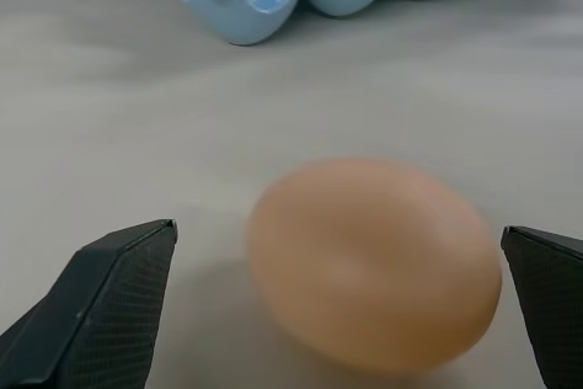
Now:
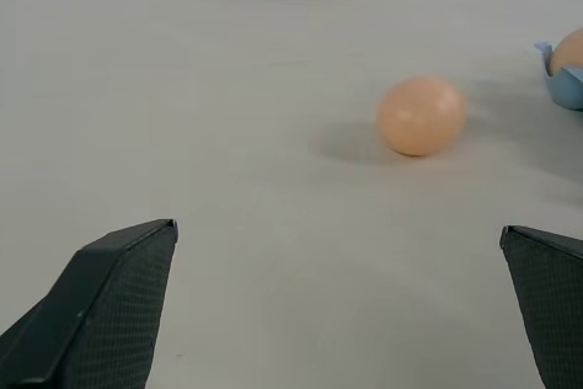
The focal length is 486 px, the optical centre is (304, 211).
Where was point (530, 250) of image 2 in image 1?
on the gripper
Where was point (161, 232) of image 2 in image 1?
on the gripper
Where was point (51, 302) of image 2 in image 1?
on the gripper
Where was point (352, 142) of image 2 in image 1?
out of view
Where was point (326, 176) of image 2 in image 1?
out of view
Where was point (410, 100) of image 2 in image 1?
out of view
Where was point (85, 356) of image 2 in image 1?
on the gripper
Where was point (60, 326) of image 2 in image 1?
on the gripper
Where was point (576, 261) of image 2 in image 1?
on the gripper
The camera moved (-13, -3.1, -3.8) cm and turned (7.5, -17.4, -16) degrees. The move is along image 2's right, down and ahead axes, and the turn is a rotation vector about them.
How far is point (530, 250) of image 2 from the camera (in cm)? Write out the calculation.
In image 1: it moves with the camera, so can't triangulate
Depth ≈ 9.1 cm
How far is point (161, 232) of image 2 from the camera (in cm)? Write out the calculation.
In image 1: it moves with the camera, so can't triangulate
Depth ≈ 9.3 cm
